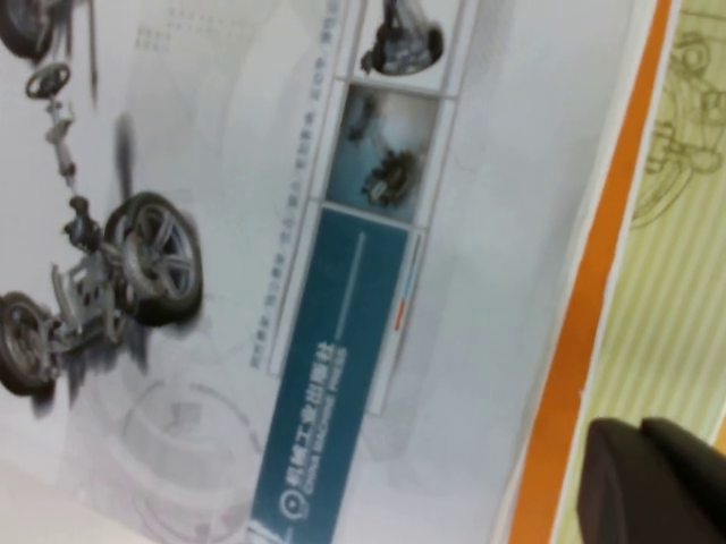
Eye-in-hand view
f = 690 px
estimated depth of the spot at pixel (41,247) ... 338 mm
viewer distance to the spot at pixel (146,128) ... 305 mm
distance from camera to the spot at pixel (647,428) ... 110 mm
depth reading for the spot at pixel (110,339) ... 315 mm
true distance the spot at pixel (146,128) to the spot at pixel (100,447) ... 150 mm
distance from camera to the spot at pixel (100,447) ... 327 mm
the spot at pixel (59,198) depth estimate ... 332 mm
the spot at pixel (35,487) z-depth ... 352 mm
